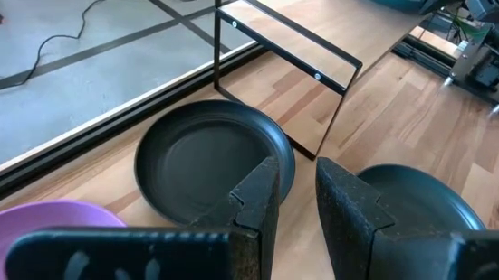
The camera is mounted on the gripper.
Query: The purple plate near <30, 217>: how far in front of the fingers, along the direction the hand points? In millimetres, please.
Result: About 137 millimetres
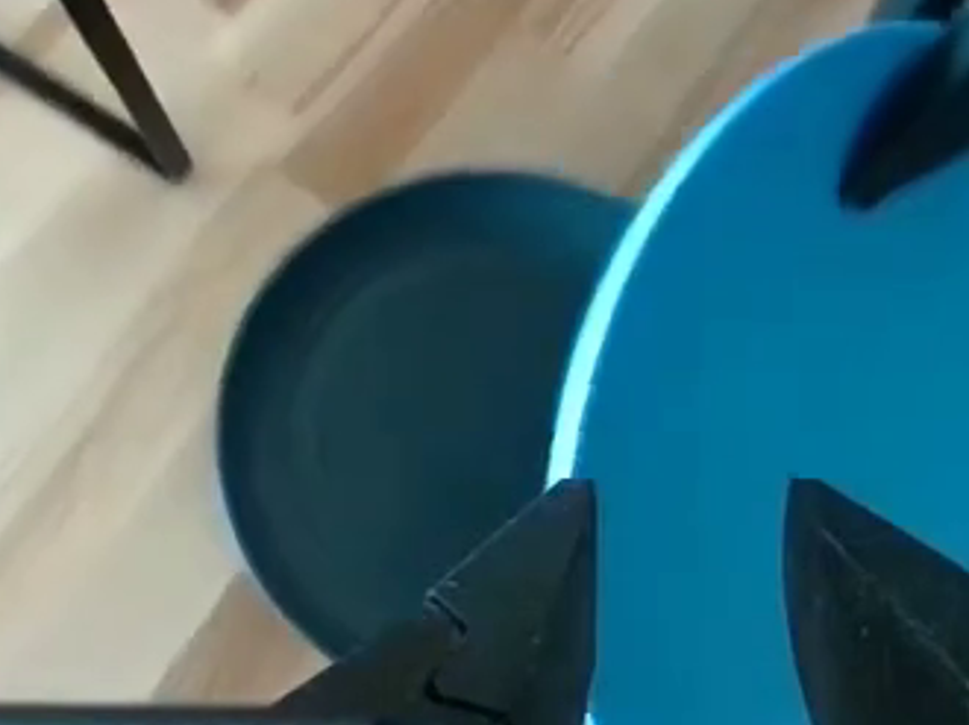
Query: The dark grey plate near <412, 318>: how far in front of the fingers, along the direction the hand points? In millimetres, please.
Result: About 248 millimetres
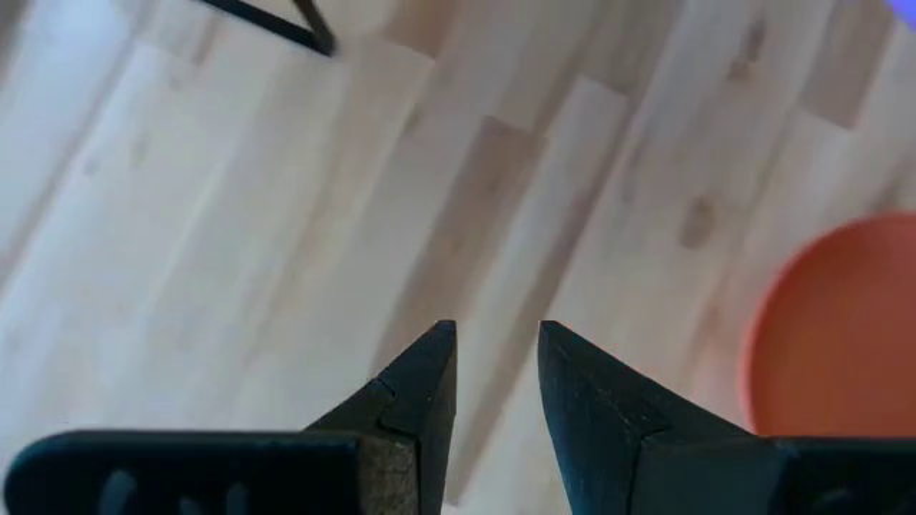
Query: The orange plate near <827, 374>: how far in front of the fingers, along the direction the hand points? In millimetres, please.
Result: About 149 millimetres
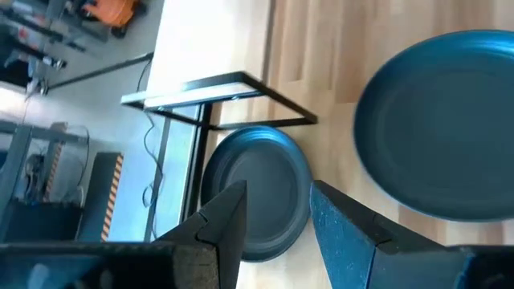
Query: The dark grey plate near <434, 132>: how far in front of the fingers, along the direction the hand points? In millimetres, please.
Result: About 177 millimetres
